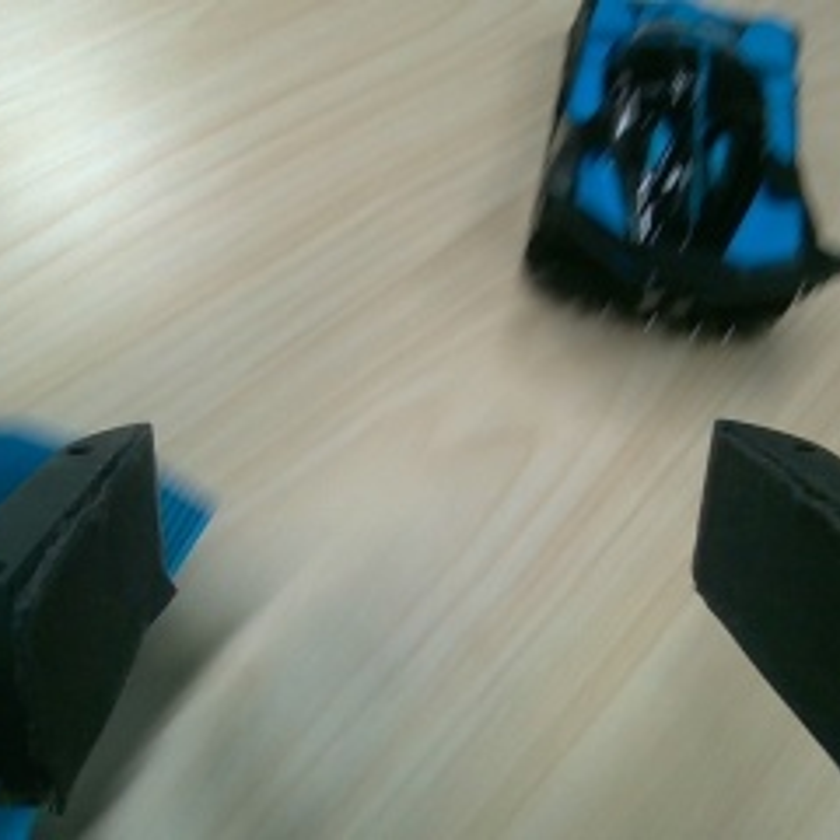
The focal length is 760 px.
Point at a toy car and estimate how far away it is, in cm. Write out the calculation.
Pixel: (684, 166)
Endpoints: (551, 138), (802, 188)
Size in pixels = √((802 - 551)² + (188 - 138)²) = 256 px
Actual size ≈ 6.2 cm
Depth = focal length × actual size / size in pixels = 760 × 6.2 / 256 = 18.4 cm
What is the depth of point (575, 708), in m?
0.143
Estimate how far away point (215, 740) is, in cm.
13.7
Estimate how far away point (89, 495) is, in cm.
8.1
